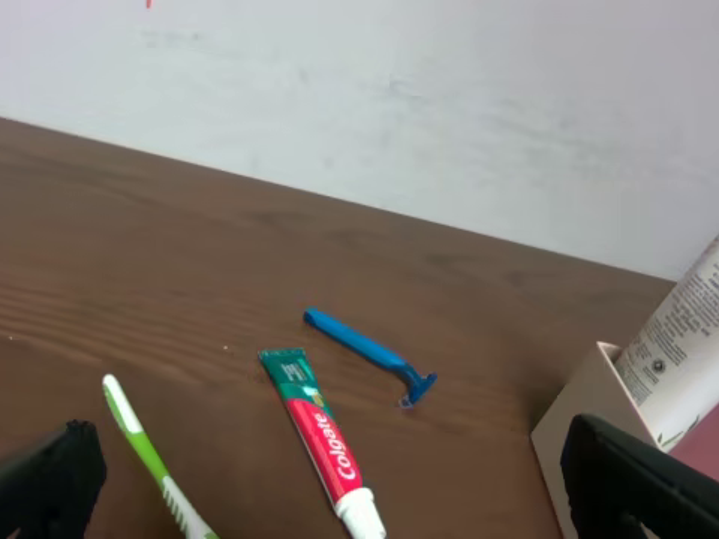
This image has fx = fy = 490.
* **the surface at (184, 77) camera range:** 53.4 cm.
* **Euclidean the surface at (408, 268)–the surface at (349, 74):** 22.5 cm.
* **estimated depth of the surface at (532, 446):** 35.1 cm.
